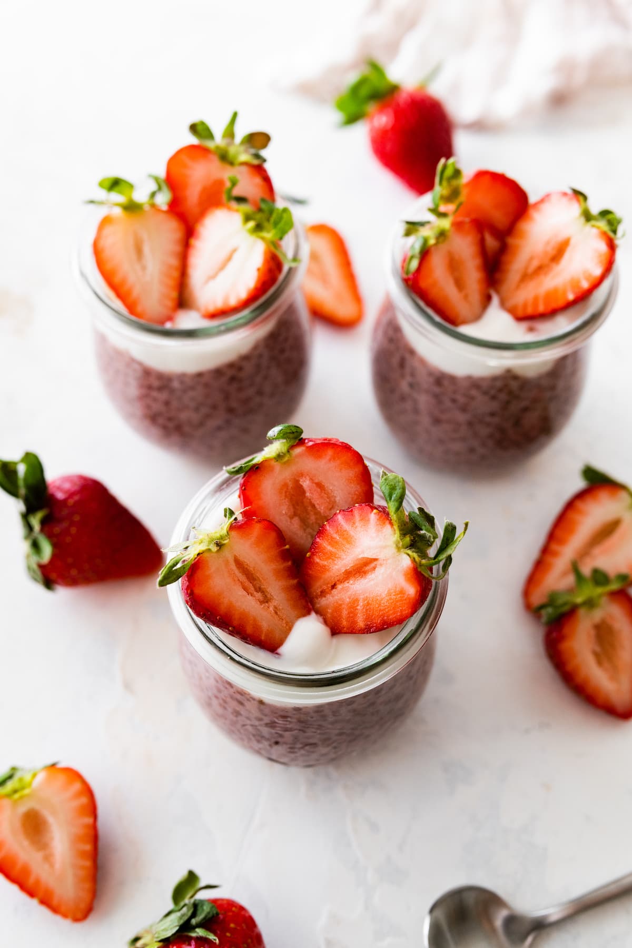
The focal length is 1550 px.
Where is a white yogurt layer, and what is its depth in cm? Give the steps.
Position in the image: (304, 636)
Opposite edges: (200, 528), (349, 664)
Span in pixels = √((349 − 200)² + (664 − 528)²) = 202 px
Real span ≈ 5.6 cm
Depth = focal length × real span ÷ span in pixels = 1550 × 5.6 ÷ 202 = 43.0 cm
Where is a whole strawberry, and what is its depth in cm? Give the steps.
Position in the image: (400, 125)
Opposite edges: (357, 77), (436, 167)
Span in pixels = √((436 − 357)² + (167 − 77)²) = 120 px
Real span ≈ 4.8 cm
Depth = focal length × real span ÷ span in pixels = 1550 × 4.8 ÷ 120 = 62.0 cm
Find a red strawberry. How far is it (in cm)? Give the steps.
Position in the image: (374, 562)
Opposite edges: (319, 613), (429, 515)
Span in pixels = √((429 − 319)² + (613 − 515)²) = 147 px
Real span ≈ 4.0 cm
Depth = focal length × real span ÷ span in pixels = 1550 × 4.0 ÷ 147 = 42.2 cm
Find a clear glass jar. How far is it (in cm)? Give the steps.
Position in the image: (302, 697)
Opposite edges: (171, 609), (405, 714)
Span in pixels = √((405 − 171)² + (714 − 609)²) = 256 px
Real span ≈ 7.3 cm
Depth = focal length × real span ÷ span in pixels = 1550 × 7.3 ÷ 256 = 44.2 cm
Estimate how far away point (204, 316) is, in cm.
49.6
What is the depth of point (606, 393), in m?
0.586
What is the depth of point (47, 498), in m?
0.516
